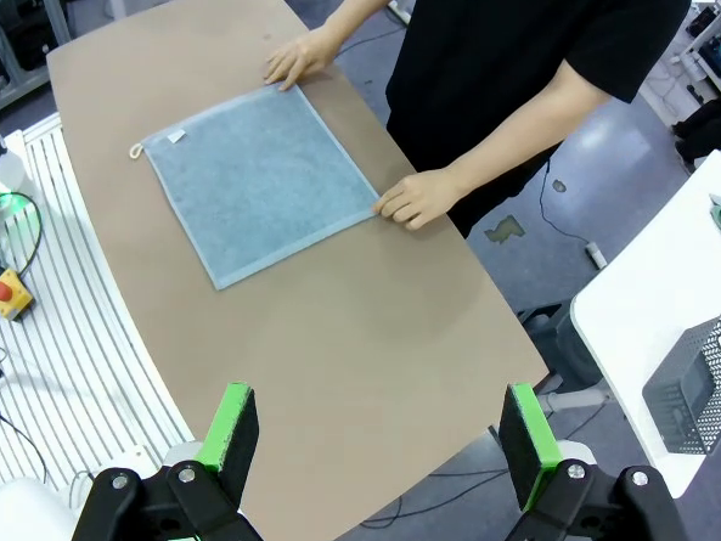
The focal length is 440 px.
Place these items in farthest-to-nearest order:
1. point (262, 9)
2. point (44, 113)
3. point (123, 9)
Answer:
point (44, 113) → point (123, 9) → point (262, 9)

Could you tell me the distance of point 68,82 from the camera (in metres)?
0.765

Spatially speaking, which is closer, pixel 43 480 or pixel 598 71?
pixel 598 71

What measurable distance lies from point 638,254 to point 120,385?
1202mm

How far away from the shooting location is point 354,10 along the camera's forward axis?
801mm

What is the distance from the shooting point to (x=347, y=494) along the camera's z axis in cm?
63.8

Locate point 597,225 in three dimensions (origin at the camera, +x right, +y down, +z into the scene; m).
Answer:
(1.263, -0.245, 2.115)

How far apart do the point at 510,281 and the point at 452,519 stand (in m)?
1.039

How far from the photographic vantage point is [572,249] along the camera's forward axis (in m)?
2.019

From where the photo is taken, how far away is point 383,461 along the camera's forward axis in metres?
0.669

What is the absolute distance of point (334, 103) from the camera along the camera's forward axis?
879 mm

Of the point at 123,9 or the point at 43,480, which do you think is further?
the point at 123,9

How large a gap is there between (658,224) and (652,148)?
2.064 meters

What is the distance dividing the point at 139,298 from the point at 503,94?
0.703 m

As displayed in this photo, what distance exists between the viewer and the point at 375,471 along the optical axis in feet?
2.168

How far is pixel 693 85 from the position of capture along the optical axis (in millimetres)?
3174

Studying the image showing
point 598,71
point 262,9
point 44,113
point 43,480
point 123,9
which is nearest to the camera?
point 598,71

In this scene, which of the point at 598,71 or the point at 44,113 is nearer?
the point at 598,71

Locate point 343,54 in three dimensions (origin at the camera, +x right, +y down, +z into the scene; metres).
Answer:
(-0.091, -1.132, 2.121)

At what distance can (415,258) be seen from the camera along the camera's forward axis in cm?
80.2

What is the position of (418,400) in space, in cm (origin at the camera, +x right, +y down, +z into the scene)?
(9.8, 21.8, 71.5)

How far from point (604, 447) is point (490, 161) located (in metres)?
1.690

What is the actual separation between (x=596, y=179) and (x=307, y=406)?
2.249m
